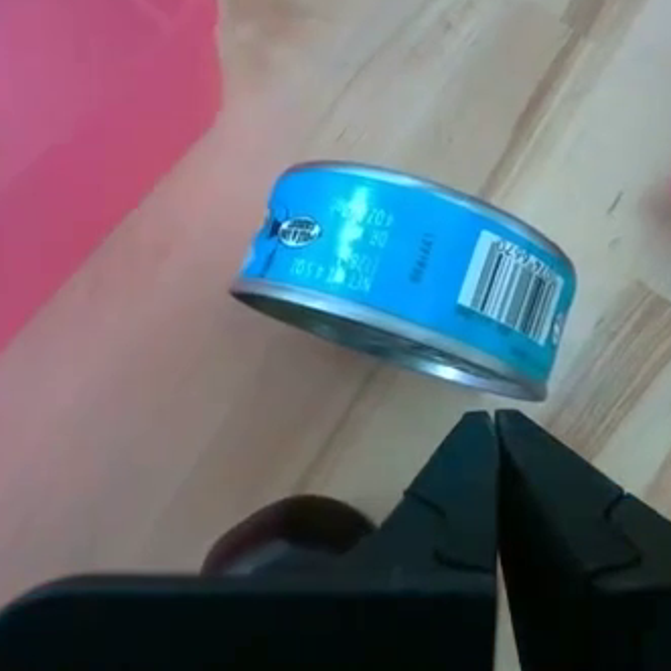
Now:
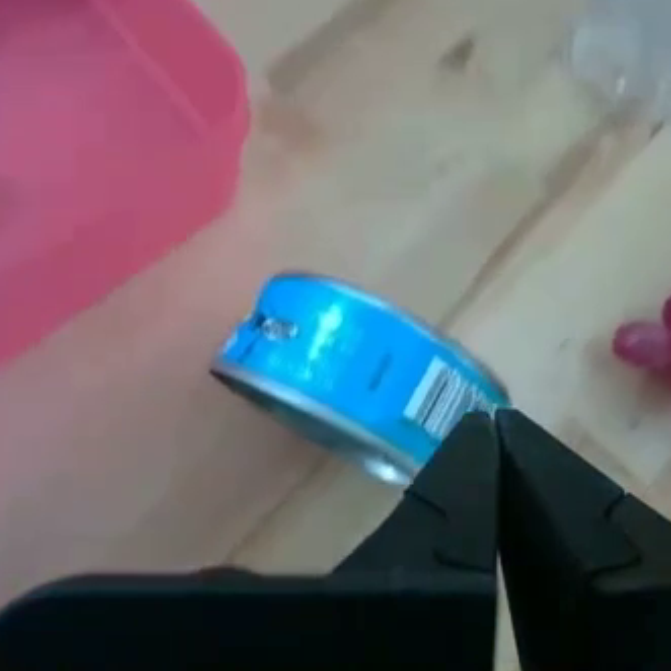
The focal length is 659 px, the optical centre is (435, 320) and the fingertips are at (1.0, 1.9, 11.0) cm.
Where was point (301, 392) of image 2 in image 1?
[338, 298]
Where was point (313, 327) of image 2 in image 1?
[336, 221]
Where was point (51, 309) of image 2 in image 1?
[49, 258]
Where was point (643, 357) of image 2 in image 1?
out of view
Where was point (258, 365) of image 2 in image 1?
[282, 277]
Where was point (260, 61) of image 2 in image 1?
out of view
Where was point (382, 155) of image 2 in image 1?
[375, 19]
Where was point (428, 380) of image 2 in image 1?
[479, 259]
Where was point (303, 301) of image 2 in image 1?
[318, 193]
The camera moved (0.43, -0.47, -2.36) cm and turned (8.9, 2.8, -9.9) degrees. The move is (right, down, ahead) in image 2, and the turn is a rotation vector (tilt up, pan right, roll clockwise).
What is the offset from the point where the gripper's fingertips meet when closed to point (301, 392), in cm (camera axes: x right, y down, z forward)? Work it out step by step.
Match in image 1: (338, 298)
Lens distortion: small
With the camera's turn undone = (338, 298) rotated by (-8.9, -2.8, 9.9) degrees = (301, 381)
Parallax in y = 381 - 392 = -11 px
Pixels from centre = 381 - 320 = 61 px
Depth = (focal length * move down - pixels from centre * move ahead) / parallax = (659 * (-0.47) - 61 * (-2.36)) / (-11) = (-309.73 - (-143.96)) / (-11) = -165.77 / (-11) = 15.1 cm
Right of the camera = (x - centre x) * depth / focal length = (301 - 435) * 15.1 / 659 = -3.1 cm
Down from the camera = (y - centre y) * depth / focal length = (392 - 320) * 15.1 / 659 = 1.6 cm
Offset = (right, down, depth) - fingertips = (-3.1, 1.6, 15.1) - (1.0, 1.9, 11.0) = (-4.1, -0.3, 4.1) cm
Between the fingers? no
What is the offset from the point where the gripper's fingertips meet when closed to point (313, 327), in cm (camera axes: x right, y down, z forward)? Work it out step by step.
Match in image 1: (336, 221)
Lens distortion: small
With the camera's turn undone = (336, 221) rotated by (-8.9, -2.8, 9.9) degrees = (314, 305)
Parallax in y = 305 - 327 = -22 px
Pixels from centre = 305 - 320 = -15 px
Depth = (focal length * move down - pixels from centre * move ahead) / parallax = (659 * (-0.47) - (-15) * (-2.36)) / (-22) = (-309.73 - 35.4) / (-22) = -345.13 / (-22) = 15.7 cm
Right of the camera = (x - centre x) * depth / focal length = (313 - 435) * 15.7 / 659 = -2.9 cm
Down from the camera = (y - centre y) * depth / focal length = (327 - 320) * 15.7 / 659 = 0.2 cm
Offset = (right, down, depth) - fingertips = (-2.9, 0.2, 15.7) - (1.0, 1.9, 11.0) = (-3.9, -1.7, 4.7) cm
Between the fingers? no
